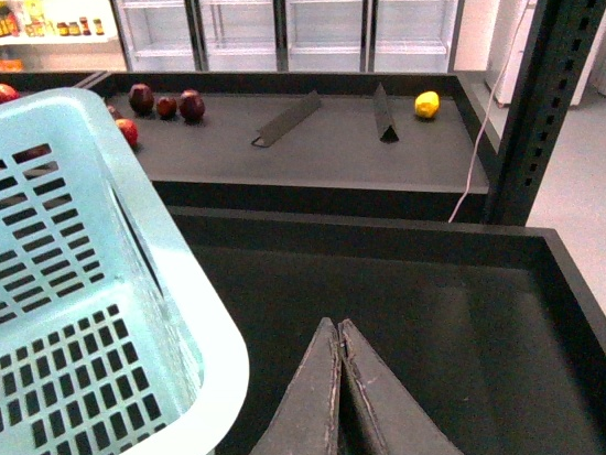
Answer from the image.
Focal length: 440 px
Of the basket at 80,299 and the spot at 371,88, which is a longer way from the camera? the spot at 371,88
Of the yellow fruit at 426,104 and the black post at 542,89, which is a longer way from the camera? the yellow fruit
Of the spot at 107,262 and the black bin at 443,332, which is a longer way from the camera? the black bin at 443,332
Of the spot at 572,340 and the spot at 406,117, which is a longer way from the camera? the spot at 406,117
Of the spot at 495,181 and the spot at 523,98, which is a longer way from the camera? the spot at 495,181
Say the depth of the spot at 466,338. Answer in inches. about 24.7 inches
